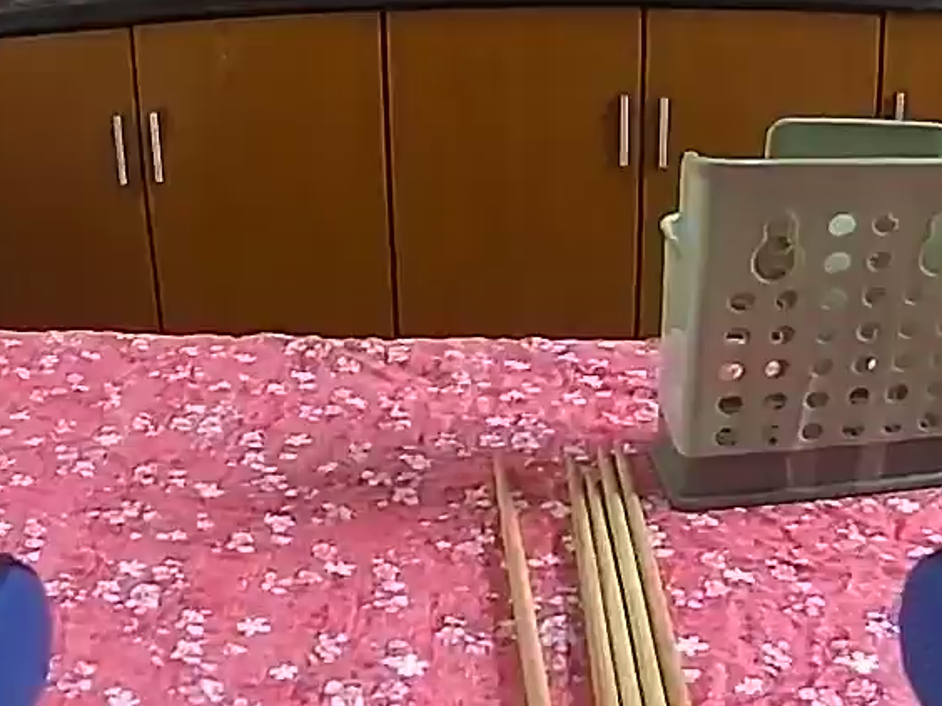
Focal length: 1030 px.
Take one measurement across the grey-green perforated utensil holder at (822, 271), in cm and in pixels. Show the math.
Real size: about 15.8 cm
Edge pixels: (829, 496), (842, 121)
Size in pixels = sqrt((842 - 829)^2 + (496 - 121)^2) = 375 px
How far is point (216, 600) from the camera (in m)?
0.345
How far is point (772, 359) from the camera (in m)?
0.381
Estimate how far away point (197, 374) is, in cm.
51.9
